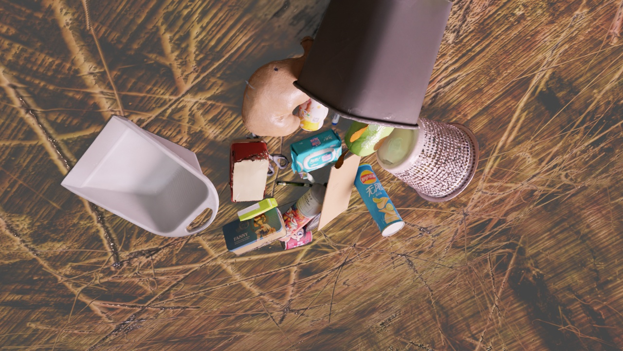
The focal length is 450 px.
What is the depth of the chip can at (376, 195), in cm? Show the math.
Edge pixels: (358, 166), (397, 232)
Physical span parallel to the image plane: about 21.4 cm
Span in pixels = sqrt((397 - 358)^2 + (232 - 166)^2) = 77 px
Distance from the camera = focal length * physical span / span in pixels = 450 * 21.4 / 77 = 125.1 cm
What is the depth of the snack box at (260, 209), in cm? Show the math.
Edge pixels: (238, 218), (276, 200)
Physical span parallel to the image plane: about 10.9 cm
Span in pixels = sqrt((276 - 238)^2 + (218 - 200)^2) = 42 px
Distance from the camera = focal length * physical span / span in pixels = 450 * 10.9 / 42 = 116.8 cm
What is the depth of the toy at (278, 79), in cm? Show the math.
Edge pixels: (302, 39), (297, 129)
Physical span parallel to the image plane: about 17.7 cm
Span in pixels = sqrt((302 - 297)^2 + (129 - 39)^2) = 90 px
Distance from the camera = focal length * physical span / span in pixels = 450 * 17.7 / 90 = 88.5 cm
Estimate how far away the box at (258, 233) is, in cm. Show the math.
Edge pixels: (225, 241), (283, 221)
Physical span parallel to the image plane: about 17.6 cm
Span in pixels = sqrt((283 - 225)^2 + (241 - 221)^2) = 61 px
Distance from the camera = focal length * physical span / span in pixels = 450 * 17.6 / 61 = 129.8 cm
